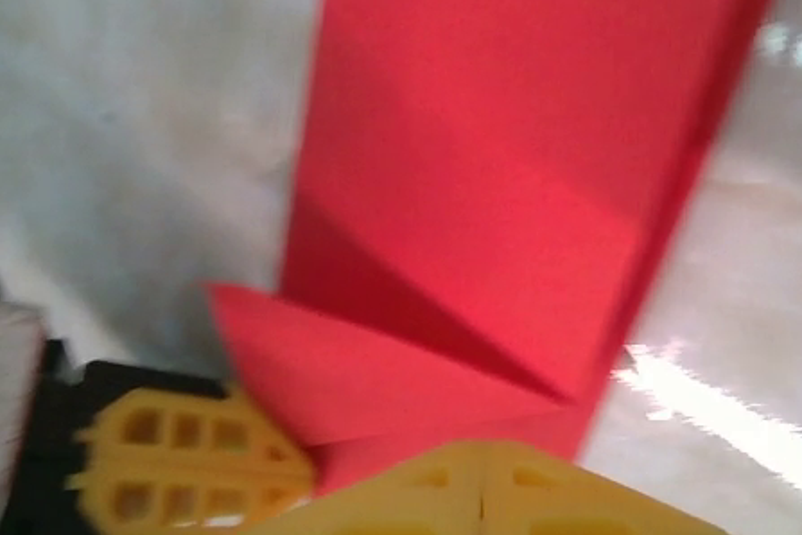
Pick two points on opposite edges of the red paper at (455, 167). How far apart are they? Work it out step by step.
Actual size ≈ 8.9 cm
Edges: (308, 125), (671, 230)
Size in pixels = √((671 - 308)² + (230 - 125)²) = 378 px
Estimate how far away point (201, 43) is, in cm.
19.7
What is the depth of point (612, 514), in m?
0.07
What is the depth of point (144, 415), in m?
0.18
